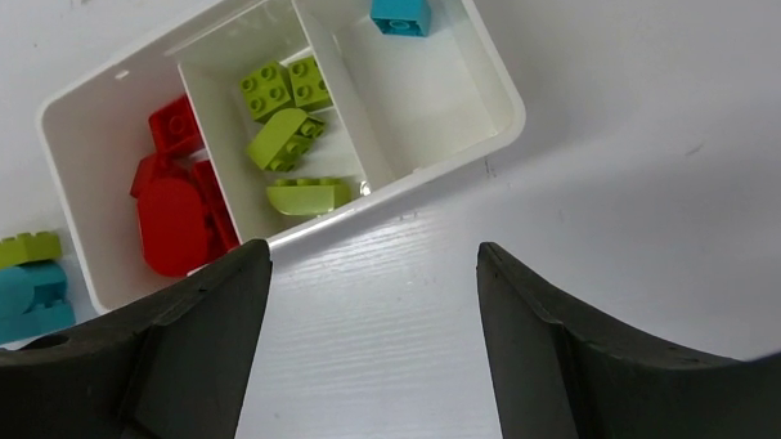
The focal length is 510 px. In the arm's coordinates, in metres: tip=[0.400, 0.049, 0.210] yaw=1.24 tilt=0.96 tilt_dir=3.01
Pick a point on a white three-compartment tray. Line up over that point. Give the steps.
White three-compartment tray: pixel (423, 104)
Spot straight below the gripper: (463, 234)
Error right in the image ≈ -0.026 m
Error up in the image ≈ 0.085 m
Image right, in the arm's axes = (cos(yaw), sin(yaw)) = (cos(1.24), sin(1.24)) = (0.325, 0.946)
Image up, in the arm's axes = (-sin(yaw), cos(yaw)) = (-0.946, 0.325)
Move = error right × image right + error up × image up = -0.026 × (0.325, 0.946) + 0.085 × (-0.946, 0.325) = (-0.089, 0.003) m
New position = tip + move = (0.400, 0.049) + (-0.089, 0.003) = (0.311, 0.052) m
Length of the move = √((-0.089)² + 0.003²) = 0.089 m
Already lined up (within 0.02 m)? 0.089 ≥ 0.02, so no
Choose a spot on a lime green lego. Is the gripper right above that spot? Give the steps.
Lime green lego: pixel (292, 130)
Spot straight below the gripper: (463, 234)
Error right in the image ≈ -0.104 m
Error up in the image ≈ 0.066 m
Image right, in the arm's axes = (cos(yaw), sin(yaw)) = (cos(1.24), sin(1.24)) = (0.325, 0.946)
Image up, in the arm's axes = (-sin(yaw), cos(yaw)) = (-0.946, 0.325)
Move = error right × image right + error up × image up = -0.104 × (0.325, 0.946) + 0.066 × (-0.946, 0.325) = (-0.096, -0.077) m
New position = tip + move = (0.400, 0.049) + (-0.096, -0.077) = (0.304, -0.028) m
Length of the move = √((-0.096)² + (-0.077)²) = 0.123 m
Lined up (within 0.02 m)? 0.123 ≥ 0.02, so no
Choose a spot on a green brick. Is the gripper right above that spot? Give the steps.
Green brick: pixel (295, 197)
Spot straight below the gripper: (463, 234)
Error right in the image ≈ -0.103 m
Error up in the image ≈ 0.023 m
Image right, in the arm's axes = (cos(yaw), sin(yaw)) = (cos(1.24), sin(1.24)) = (0.325, 0.946)
Image up, in the arm's axes = (-sin(yaw), cos(yaw)) = (-0.946, 0.325)
Move = error right × image right + error up × image up = -0.103 × (0.325, 0.946) + 0.023 × (-0.946, 0.325) = (-0.055, -0.090) m
New position = tip + move = (0.400, 0.049) + (-0.055, -0.090) = (0.345, -0.041) m
Length of the move = √((-0.055)² + (-0.090)²) = 0.105 m
Lined up (within 0.02 m)? 0.105 ≥ 0.02, so no
